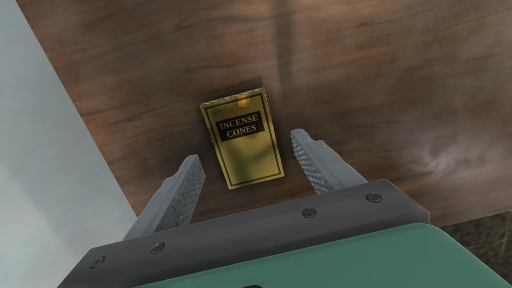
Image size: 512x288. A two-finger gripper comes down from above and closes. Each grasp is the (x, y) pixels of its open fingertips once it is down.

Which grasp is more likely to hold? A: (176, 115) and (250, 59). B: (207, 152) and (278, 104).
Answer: B

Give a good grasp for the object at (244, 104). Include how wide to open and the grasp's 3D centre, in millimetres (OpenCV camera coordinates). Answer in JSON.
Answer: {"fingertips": [[206, 150], [284, 130]], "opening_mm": 85, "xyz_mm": [-11, -4, 218]}

